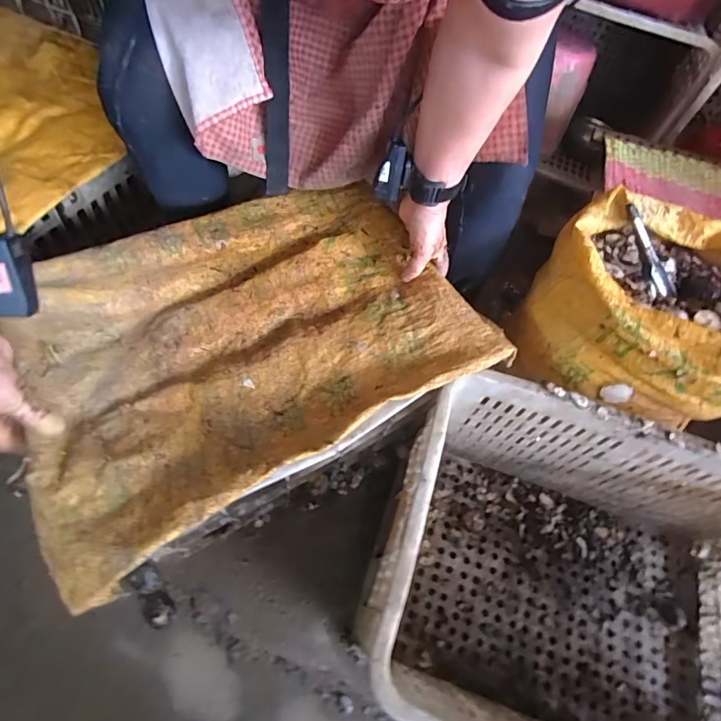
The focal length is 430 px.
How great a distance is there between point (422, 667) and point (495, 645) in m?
0.117

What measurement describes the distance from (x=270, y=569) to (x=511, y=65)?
28.73 inches

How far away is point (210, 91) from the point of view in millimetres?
442

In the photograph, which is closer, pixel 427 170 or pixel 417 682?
pixel 427 170

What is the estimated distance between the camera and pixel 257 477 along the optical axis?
0.446m

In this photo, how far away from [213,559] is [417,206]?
24.23 inches

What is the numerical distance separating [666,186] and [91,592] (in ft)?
3.533

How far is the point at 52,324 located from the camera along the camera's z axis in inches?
20.37

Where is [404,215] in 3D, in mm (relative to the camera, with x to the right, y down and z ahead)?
(59, -196, 570)

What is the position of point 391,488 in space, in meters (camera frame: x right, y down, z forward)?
(0.053, 0.218, 0.761)

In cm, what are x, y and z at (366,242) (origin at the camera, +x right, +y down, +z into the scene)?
(0.9, -17.6, 63.0)

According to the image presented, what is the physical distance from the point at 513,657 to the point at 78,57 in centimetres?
117.7

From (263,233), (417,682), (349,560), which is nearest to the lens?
(417,682)

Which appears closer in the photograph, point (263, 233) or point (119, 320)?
point (119, 320)

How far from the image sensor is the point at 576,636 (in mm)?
689

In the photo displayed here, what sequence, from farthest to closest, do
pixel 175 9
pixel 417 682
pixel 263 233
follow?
pixel 263 233 → pixel 417 682 → pixel 175 9

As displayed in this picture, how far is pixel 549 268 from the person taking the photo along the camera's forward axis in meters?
0.631

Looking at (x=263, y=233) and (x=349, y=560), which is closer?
(x=263, y=233)

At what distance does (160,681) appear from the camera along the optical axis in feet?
2.094

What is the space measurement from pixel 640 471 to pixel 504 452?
182 millimetres

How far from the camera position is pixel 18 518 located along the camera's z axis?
2.586ft

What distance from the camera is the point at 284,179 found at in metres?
0.610

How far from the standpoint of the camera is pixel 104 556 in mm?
411
